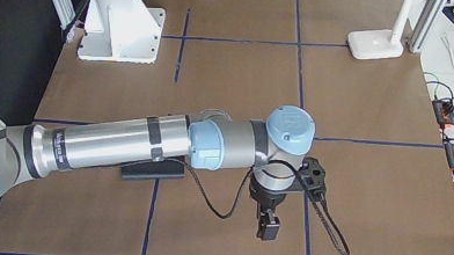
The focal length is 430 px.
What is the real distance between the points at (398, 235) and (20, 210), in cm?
96.6
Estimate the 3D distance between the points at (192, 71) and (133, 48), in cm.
22.2
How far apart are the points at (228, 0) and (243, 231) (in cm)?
93.0
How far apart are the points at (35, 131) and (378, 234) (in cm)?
82.4
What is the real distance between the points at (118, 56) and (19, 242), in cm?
65.8
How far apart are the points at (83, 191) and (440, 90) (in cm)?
120.0
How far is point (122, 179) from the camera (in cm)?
115.6
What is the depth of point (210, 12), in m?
1.568
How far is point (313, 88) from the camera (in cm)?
134.9
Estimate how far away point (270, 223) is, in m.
0.794
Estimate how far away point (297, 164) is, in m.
0.694
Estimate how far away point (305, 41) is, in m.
1.468
